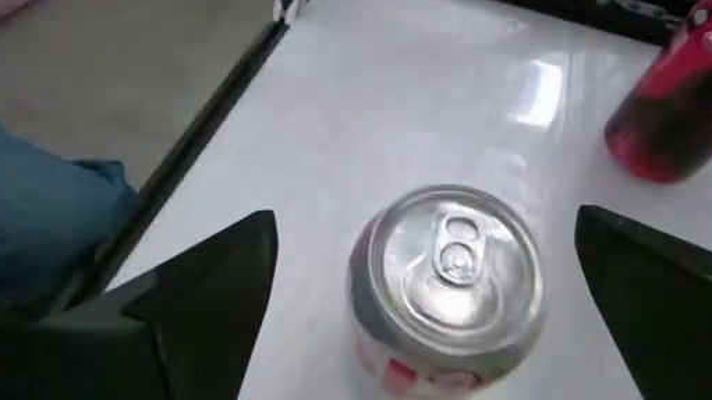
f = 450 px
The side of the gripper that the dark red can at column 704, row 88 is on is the right.
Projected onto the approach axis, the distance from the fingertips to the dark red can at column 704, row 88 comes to 14.9 centimeters.
